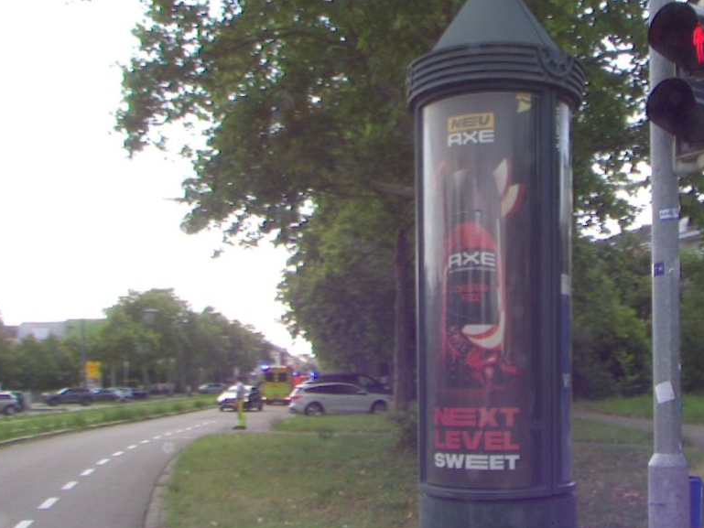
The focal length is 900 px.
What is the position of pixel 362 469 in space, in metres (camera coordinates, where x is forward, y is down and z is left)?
(13.74, 3.06, -0.16)

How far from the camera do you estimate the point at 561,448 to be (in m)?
8.00

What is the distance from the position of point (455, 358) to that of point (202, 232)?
660 inches

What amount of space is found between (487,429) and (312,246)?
39595 mm

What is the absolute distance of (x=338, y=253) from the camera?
35.6 m

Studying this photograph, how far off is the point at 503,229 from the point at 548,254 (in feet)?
1.53

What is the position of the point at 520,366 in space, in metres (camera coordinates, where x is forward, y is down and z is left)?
(7.89, 0.87, -1.51)

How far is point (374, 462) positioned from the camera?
46.8 feet

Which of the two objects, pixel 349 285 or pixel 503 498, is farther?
pixel 349 285

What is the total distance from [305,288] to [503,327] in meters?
31.5

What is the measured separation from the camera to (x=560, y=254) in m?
8.14

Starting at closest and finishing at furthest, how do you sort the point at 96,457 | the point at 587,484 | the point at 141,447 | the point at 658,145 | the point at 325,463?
1. the point at 658,145
2. the point at 587,484
3. the point at 325,463
4. the point at 96,457
5. the point at 141,447

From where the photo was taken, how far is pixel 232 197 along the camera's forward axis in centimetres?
1876

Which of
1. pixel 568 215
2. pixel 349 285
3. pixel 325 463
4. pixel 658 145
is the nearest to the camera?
pixel 658 145

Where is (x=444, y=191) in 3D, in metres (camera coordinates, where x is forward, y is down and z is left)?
(8.38, -0.64, -0.86)

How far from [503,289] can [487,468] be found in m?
1.56

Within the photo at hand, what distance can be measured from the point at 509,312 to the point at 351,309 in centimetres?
3459

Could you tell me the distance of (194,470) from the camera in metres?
14.5

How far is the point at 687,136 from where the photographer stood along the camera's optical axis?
11.3 ft

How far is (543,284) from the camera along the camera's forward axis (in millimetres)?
7982

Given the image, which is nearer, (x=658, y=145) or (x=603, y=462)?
(x=658, y=145)

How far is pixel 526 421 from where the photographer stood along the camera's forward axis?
783 centimetres
